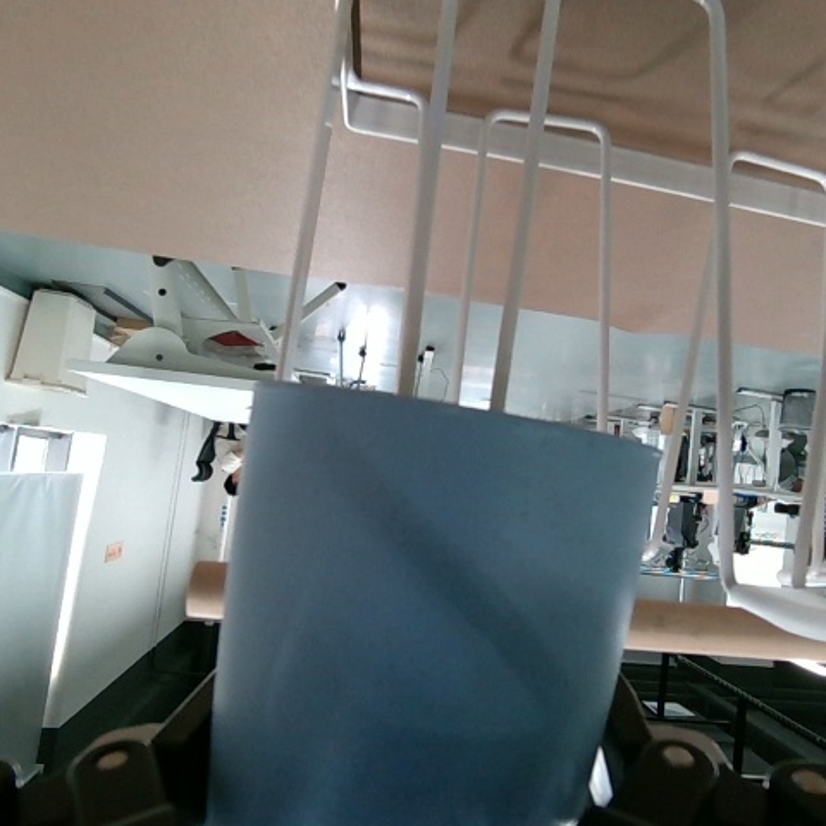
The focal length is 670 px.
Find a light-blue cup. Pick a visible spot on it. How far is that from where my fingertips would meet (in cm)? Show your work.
Where the fingertips would meet: at (421, 672), depth ≈ 16.4 cm
Light-blue cup: at (424, 603), depth ≈ 9.3 cm
Ahead = object depth − fingertip depth = 9.3 − 16.4 = -7.1 cm
Right of the fingertips ≈ 0.5 cm
Down from the fingertips ≈ -3.7 cm
Distance = √(ahead² + right² + down²) = √((-7.1)² + 0.5² + (-3.7)²) = 8.0 cm
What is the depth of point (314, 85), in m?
0.233
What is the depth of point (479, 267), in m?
0.416
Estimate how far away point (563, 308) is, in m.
0.494
